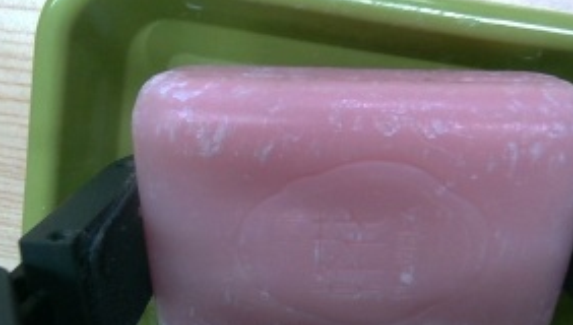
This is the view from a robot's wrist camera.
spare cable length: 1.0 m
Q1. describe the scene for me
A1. A pink bar with rounded corners is in a green tray, with a black gripper finger against its left side. The tray sits on a light wood-grain surface.

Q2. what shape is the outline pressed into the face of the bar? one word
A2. Oval

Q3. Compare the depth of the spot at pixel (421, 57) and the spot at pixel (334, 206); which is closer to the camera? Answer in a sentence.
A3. In the comparison between the spot at pixel (421, 57) and the spot at pixel (334, 206), the closer to the camera is the spot at pixel (334, 206).

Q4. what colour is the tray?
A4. The tray is green.

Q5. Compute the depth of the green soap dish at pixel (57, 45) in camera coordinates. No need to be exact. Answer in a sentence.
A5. Looking through the camera, the green soap dish at pixel (57, 45) is about 85 millimetres away.

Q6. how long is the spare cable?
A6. The spare cable is 1.0 m long.

